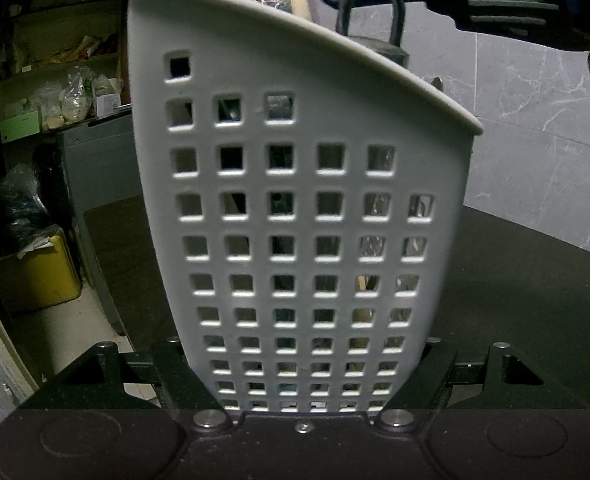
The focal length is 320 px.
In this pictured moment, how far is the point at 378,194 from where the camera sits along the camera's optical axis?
0.070 m

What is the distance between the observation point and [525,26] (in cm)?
9.6

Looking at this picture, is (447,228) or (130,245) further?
(130,245)

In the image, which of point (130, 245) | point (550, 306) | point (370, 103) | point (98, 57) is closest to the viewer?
point (370, 103)

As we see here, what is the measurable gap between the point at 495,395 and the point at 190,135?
9.2 cm

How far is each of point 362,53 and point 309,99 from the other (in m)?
0.015

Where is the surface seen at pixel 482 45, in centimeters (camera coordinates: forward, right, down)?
(36.1, 28.6, -30.6)

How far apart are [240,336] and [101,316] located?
1538mm

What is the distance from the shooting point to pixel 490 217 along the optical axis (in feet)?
1.352

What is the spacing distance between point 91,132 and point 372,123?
1153 mm

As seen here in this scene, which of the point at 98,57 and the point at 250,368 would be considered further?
the point at 98,57

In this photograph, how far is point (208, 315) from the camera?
0.082 metres

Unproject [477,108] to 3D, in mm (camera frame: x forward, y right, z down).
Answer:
(410, 285, -209)

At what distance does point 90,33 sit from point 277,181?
215.0cm

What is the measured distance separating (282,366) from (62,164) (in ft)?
4.167

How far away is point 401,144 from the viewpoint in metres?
0.064

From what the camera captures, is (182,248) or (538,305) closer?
(182,248)

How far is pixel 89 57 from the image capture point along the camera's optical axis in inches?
53.99

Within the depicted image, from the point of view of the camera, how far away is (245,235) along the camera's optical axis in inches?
2.84

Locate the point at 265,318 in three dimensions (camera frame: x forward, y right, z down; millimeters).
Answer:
(81, -8, 21)

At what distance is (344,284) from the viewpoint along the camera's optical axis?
7.7 centimetres

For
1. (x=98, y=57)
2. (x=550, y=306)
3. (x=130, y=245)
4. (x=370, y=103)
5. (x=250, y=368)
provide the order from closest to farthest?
(x=370, y=103) → (x=250, y=368) → (x=550, y=306) → (x=130, y=245) → (x=98, y=57)

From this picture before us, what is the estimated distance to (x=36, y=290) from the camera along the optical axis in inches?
48.24
